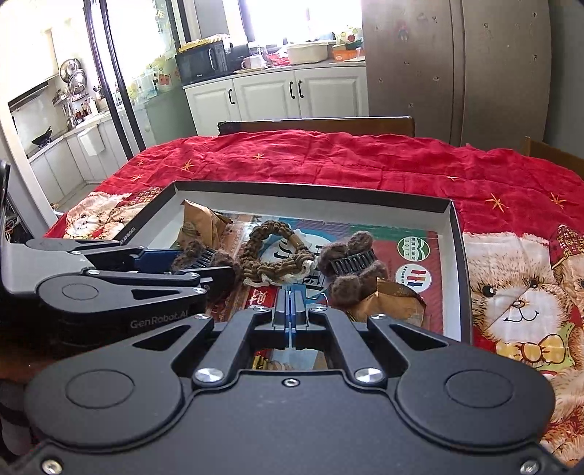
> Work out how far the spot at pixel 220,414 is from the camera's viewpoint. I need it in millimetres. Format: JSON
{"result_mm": 43}
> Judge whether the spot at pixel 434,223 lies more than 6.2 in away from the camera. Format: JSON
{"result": true}
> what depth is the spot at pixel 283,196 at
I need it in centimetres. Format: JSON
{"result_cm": 27.5}
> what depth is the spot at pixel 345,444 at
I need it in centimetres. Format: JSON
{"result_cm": 3.6}
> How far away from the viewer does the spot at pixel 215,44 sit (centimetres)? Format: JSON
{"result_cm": 145.7}
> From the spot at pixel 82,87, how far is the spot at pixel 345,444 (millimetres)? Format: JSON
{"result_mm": 4130}
